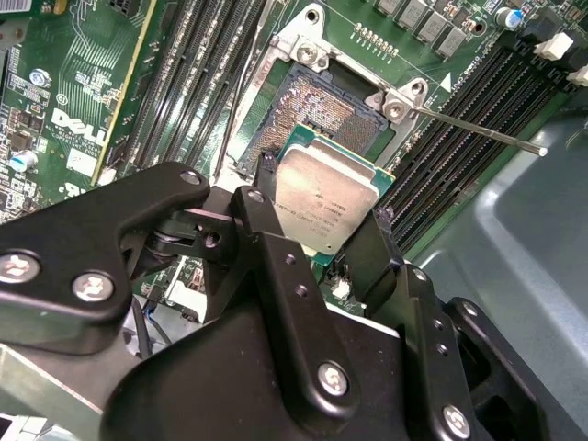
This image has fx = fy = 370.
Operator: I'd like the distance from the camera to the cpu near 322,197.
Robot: Looks like 14.7 centimeters.
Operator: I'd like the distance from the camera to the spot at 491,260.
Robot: Looks like 16.6 centimeters.
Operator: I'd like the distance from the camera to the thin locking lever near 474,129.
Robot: Looks like 12.4 centimeters.
